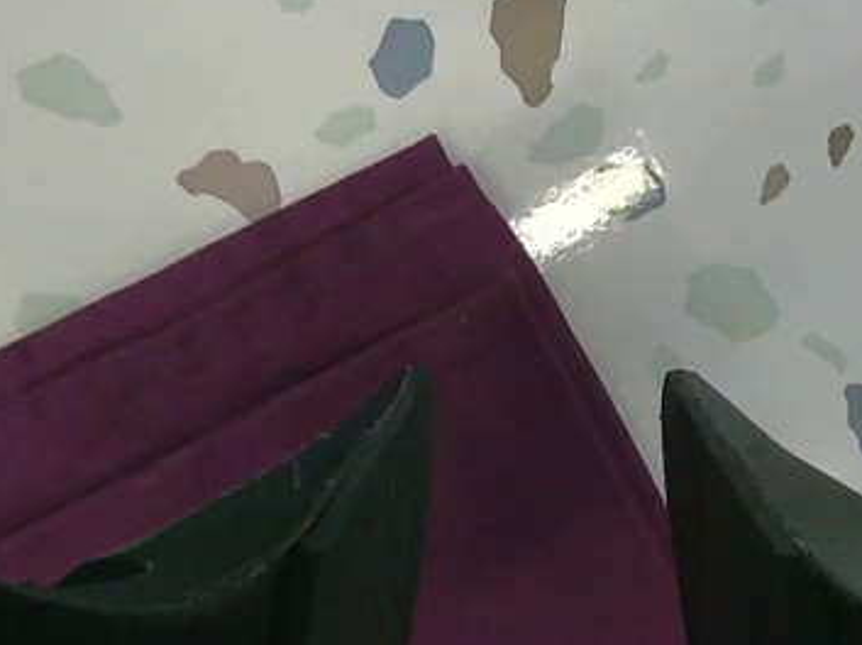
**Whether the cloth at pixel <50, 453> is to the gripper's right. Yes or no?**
no

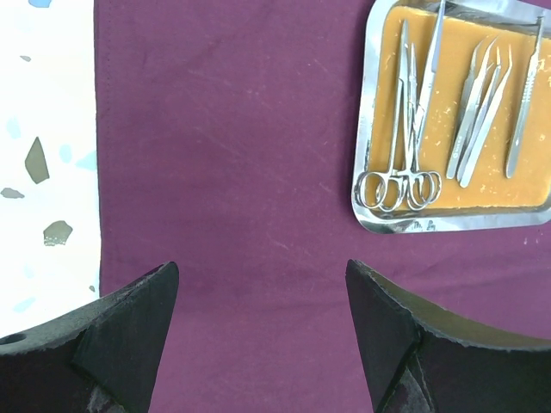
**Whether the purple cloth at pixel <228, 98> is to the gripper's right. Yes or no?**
no

